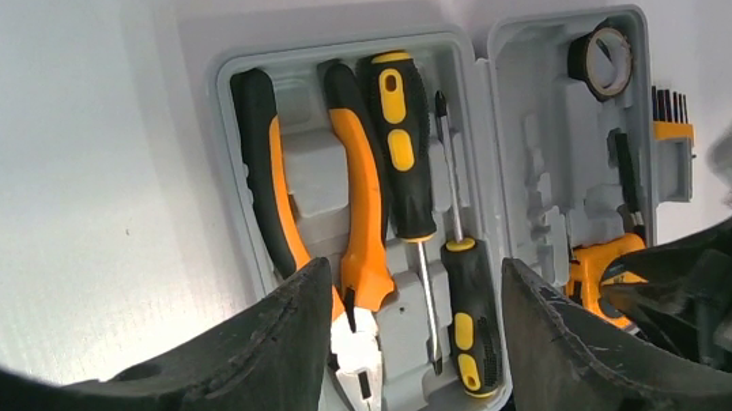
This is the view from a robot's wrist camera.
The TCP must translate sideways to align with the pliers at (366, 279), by 0.02 m to the left.
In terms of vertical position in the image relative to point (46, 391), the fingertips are further up.
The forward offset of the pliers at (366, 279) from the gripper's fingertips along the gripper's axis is 0.04 m.
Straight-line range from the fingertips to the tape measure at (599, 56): 0.21 m.
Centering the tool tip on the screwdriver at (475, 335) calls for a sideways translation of 0.03 m to the right.
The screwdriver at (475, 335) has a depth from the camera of 0.26 m.
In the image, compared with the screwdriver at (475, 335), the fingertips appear higher.
